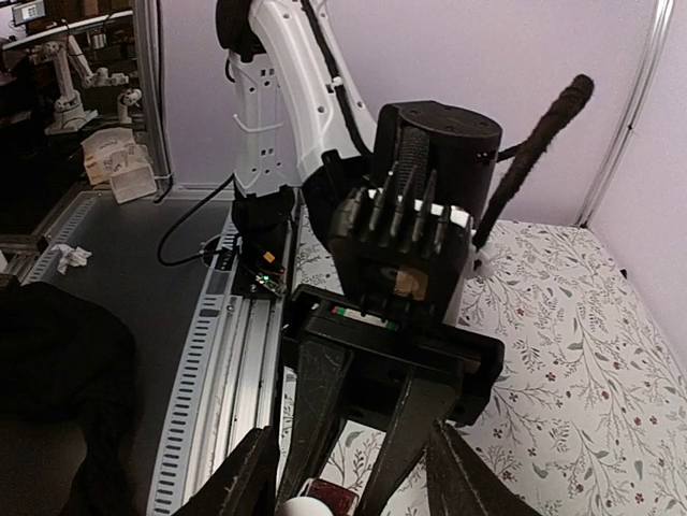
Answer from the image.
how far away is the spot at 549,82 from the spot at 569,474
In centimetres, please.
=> Around 69.5 cm.
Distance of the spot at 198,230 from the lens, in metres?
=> It's roughly 0.638 m from the lens.
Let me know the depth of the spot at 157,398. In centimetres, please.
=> Roughly 39.0 cm from the viewpoint.
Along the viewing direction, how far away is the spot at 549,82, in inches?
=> Its depth is about 24.0 in.
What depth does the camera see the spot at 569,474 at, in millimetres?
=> Roughly 345 mm.
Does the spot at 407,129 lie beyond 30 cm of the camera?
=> No.
